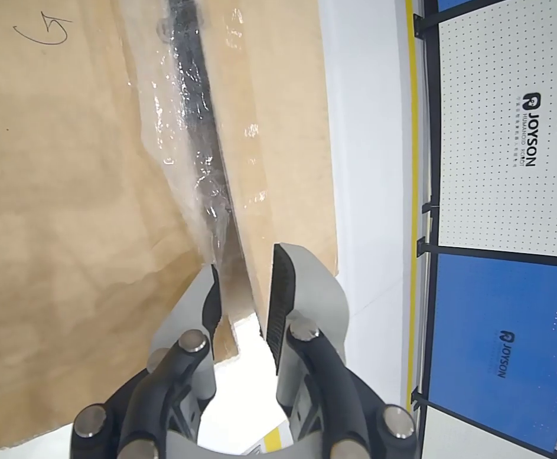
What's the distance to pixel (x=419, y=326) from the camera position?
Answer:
around 251.5 cm
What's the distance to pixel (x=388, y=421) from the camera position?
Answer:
around 6.4 cm
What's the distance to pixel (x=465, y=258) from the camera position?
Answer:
around 215.9 cm
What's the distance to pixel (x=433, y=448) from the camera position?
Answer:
around 266.9 cm
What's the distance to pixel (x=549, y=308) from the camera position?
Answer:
around 184.5 cm
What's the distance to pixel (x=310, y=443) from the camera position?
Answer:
around 6.0 cm
